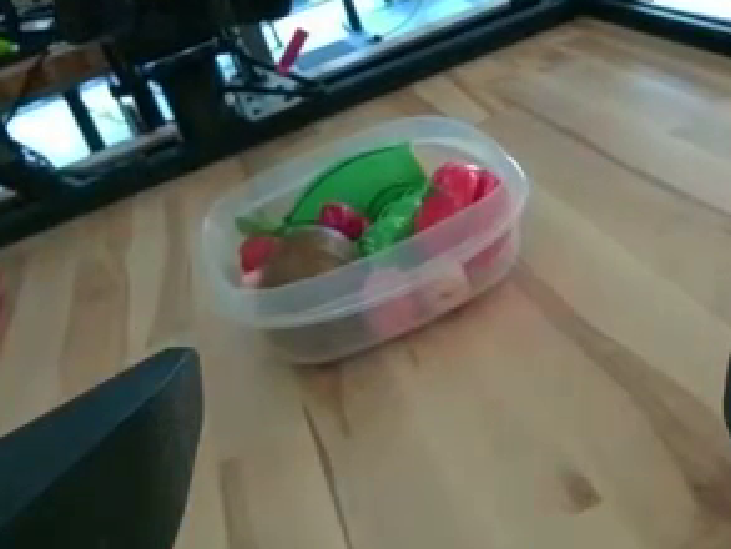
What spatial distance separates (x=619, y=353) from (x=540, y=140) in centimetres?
24.1

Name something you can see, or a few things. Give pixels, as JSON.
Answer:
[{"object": "tupperware", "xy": [365, 253]}]

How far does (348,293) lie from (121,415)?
0.286 metres

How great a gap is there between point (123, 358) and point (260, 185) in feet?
0.420

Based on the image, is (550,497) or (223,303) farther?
(223,303)

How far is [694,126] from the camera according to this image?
48.7cm

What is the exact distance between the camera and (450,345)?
0.379 meters

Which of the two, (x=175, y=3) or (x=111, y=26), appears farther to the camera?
(x=175, y=3)

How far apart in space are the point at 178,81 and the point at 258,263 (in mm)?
299

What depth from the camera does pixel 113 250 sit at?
0.617 meters

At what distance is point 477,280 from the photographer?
405 millimetres

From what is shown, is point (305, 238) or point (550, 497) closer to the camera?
point (550, 497)

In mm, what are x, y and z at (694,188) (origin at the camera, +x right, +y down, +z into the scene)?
(177, -46, 424)

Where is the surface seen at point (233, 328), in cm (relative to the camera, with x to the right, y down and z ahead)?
(-7.3, 3.0, 46.0)

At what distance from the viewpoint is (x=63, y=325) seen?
0.534 metres

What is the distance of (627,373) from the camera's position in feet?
1.061

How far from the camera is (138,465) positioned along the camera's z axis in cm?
8.7

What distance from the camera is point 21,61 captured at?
171.4 cm
